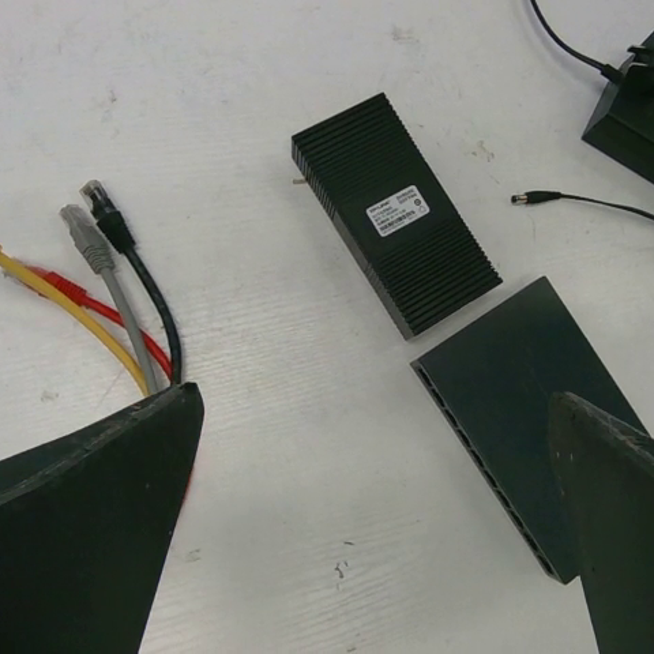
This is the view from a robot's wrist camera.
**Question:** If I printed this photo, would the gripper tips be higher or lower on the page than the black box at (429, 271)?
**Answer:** lower

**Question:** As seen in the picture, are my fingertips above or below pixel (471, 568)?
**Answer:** above

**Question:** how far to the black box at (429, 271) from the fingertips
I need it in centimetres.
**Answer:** 21.4 centimetres

